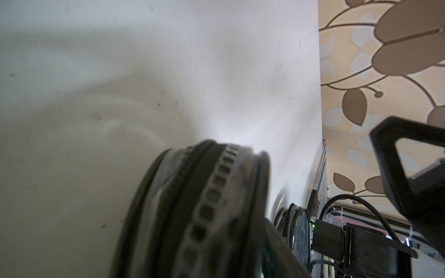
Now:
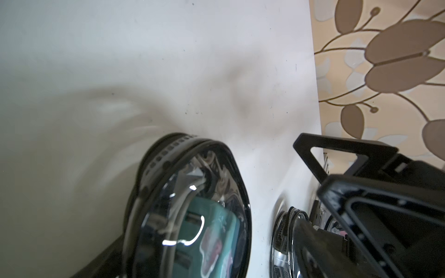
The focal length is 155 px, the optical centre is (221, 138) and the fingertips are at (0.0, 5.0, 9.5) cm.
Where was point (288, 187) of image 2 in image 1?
[288, 182]
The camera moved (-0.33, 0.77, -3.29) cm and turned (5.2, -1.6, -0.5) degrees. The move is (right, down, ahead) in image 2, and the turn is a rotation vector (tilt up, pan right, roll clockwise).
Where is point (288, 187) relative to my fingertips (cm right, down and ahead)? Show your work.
Match in image 1: (288, 182)
Lens distortion: small
With the camera's turn undone = (288, 182) rotated by (-5.2, 1.6, 0.5) degrees = (295, 199)
Parallax in y = 199 - 187 = 12 px
Pixels from centre = 199 - 138 = 61 px
Depth = (focal length * move down - pixels from centre * move ahead) / parallax = (155 * 0.77 - 61 * (-3.29)) / 12 = (119.35 - (-200.69)) / 12 = 320.04 / 12 = 26.7 cm
Right of the camera: about 11.5 cm
Down from the camera: about 8.0 cm
From the fingertips = (right, down, depth) - fingertips = (11.5, 8.0, 26.7) - (0.0, 5.0, 9.5) = (11.5, 3.0, 17.2) cm
Between the fingers? no
